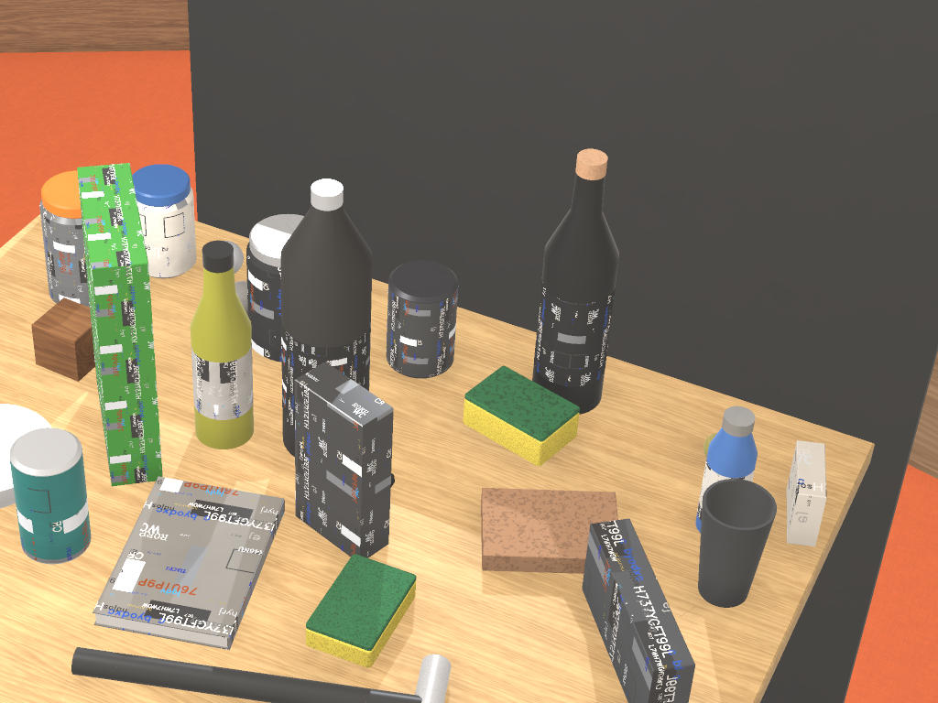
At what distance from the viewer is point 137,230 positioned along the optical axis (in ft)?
5.829

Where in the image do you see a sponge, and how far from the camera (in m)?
[521,416], 1.951 m

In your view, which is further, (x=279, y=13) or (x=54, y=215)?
(x=279, y=13)

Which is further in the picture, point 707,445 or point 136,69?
point 136,69

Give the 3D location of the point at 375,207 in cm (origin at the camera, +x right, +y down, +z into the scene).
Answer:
(-12.3, -19.0, 250.3)

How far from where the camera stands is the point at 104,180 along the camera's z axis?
1.837 m

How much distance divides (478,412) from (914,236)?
0.573m

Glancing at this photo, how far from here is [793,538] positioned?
187.9cm

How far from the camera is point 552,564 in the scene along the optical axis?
182.8 cm

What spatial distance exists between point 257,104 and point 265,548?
33.36 inches

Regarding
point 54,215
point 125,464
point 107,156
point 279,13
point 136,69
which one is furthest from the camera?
point 136,69

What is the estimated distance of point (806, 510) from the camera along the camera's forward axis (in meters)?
1.854

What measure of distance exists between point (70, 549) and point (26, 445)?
114 millimetres

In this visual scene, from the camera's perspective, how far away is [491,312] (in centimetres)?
251.9

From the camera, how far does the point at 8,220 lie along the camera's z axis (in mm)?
3834

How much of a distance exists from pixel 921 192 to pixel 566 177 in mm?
439

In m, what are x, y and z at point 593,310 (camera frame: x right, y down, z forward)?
(0.126, -0.041, 1.934)

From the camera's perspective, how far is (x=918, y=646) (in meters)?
3.057

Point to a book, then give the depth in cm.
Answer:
[190,563], 179.7 cm
